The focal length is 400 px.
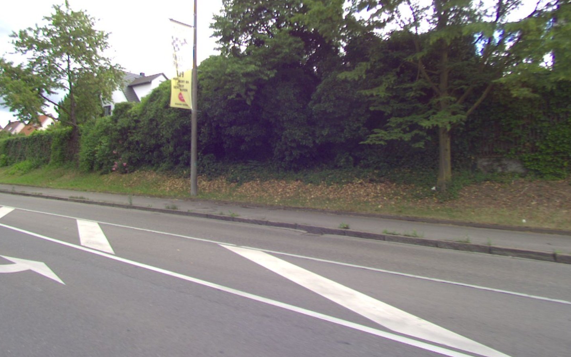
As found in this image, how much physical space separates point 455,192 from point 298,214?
4825mm

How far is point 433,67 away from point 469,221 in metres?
6.06

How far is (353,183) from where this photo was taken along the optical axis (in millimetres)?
15340

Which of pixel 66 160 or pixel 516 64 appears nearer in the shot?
pixel 516 64

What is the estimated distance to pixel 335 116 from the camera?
1473 centimetres

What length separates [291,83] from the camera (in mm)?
15138

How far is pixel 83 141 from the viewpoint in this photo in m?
26.4

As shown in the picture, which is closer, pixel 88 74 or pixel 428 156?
pixel 428 156

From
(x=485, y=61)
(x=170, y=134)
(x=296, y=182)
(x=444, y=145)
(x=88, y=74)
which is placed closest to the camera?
(x=485, y=61)

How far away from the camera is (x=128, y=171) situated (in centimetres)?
2275

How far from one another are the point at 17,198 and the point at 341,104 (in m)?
16.4

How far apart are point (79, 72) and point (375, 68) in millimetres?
21143

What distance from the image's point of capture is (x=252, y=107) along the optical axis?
1736cm

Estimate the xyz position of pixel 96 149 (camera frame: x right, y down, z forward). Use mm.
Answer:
(-11719, -1754, 23697)

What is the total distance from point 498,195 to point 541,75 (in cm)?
340

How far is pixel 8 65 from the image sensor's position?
80.9 feet

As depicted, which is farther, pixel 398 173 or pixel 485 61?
pixel 398 173

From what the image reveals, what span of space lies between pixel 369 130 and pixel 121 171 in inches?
607

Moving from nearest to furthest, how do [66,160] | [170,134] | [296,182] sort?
[296,182], [170,134], [66,160]

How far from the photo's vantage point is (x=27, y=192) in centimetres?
2158

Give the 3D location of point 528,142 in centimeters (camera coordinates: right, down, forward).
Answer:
(758, -112, 1345)

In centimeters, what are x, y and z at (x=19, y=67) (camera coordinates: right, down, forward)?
(-1756, -713, 2442)

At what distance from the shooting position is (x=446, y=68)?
13.0m
